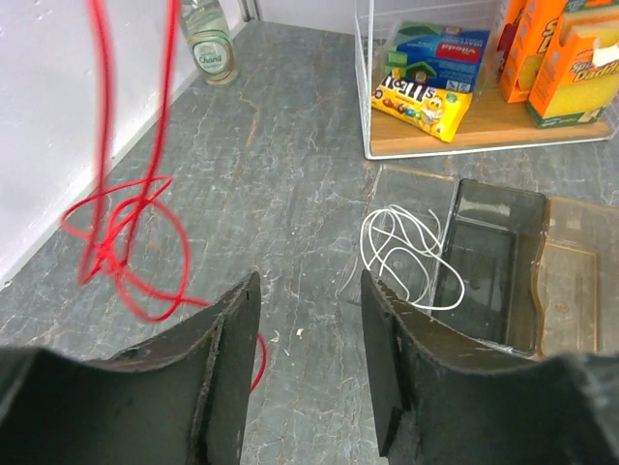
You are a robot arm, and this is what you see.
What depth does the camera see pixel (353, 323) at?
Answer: Estimated at 37.9 cm.
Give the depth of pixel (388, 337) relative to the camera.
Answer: I'd estimate 9.6 cm.
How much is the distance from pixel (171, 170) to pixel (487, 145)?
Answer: 41.7 cm
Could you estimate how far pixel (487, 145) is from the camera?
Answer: That's 47.4 cm.
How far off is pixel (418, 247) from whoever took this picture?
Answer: About 41.0 cm from the camera.
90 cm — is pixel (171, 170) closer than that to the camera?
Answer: yep
